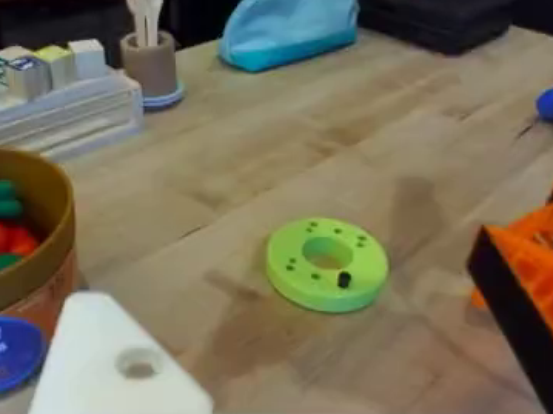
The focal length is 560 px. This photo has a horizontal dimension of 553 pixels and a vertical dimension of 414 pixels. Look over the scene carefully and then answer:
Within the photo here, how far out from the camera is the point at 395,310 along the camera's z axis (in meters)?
0.408

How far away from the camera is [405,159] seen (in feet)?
1.910

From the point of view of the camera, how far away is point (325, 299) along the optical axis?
1.276 feet

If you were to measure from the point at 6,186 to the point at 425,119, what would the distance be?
1.548 ft

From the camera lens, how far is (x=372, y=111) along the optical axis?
2.178 ft

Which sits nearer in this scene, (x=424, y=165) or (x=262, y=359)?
(x=262, y=359)

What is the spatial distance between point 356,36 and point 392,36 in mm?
51

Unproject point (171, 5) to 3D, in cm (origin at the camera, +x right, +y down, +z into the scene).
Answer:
(-54.6, -104.6, 289.8)

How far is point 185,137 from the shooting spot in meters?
0.579

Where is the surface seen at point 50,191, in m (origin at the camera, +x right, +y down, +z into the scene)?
(-0.146, -0.010, 0.349)

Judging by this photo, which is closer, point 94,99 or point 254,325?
point 254,325

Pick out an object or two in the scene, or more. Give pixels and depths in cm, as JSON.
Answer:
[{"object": "bare white block", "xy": [111, 380], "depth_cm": 10.2}]

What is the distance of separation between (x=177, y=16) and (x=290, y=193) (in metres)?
2.679

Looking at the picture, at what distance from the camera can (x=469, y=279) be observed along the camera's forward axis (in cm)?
44.2

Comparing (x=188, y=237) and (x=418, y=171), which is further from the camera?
(x=418, y=171)

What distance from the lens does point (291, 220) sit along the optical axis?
48.0 centimetres

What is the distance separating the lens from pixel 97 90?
1.797 feet

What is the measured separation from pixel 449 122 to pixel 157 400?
2.011 ft
